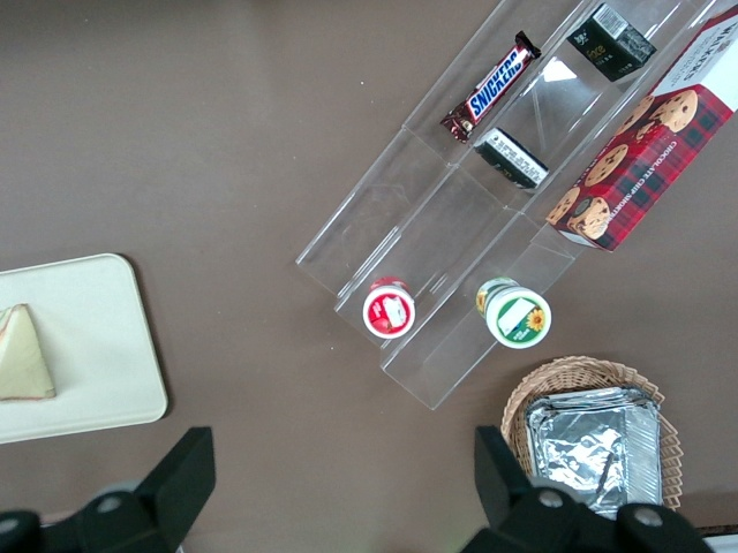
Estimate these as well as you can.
* **relative depth the tray at (97, 346) wrt the spot at (593, 120):** 10.4 centimetres
* **the spot at (164, 174) range from camera:** 60.2 centimetres
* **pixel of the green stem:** not in view
* **the spot at (149, 221) depth (from camera):** 61.5 centimetres
